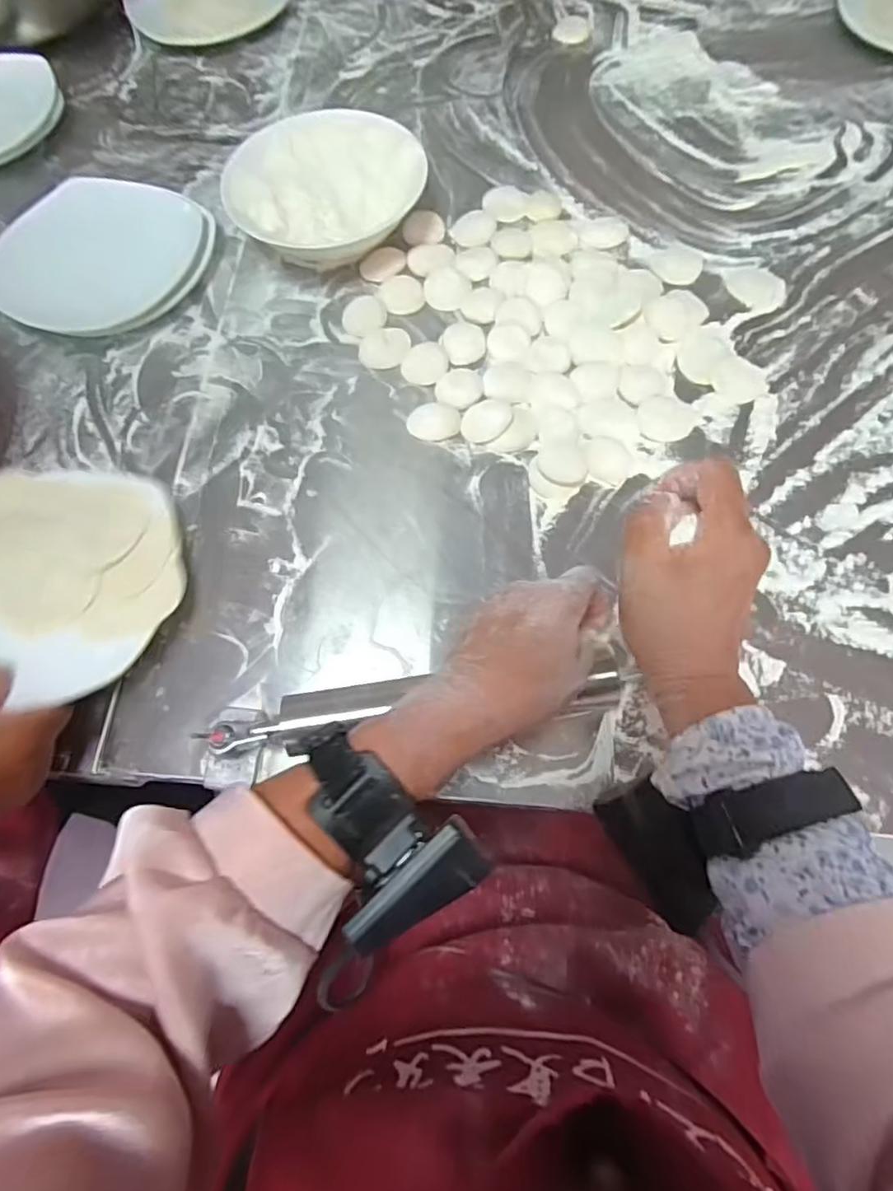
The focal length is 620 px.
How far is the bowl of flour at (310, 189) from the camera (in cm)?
56.5
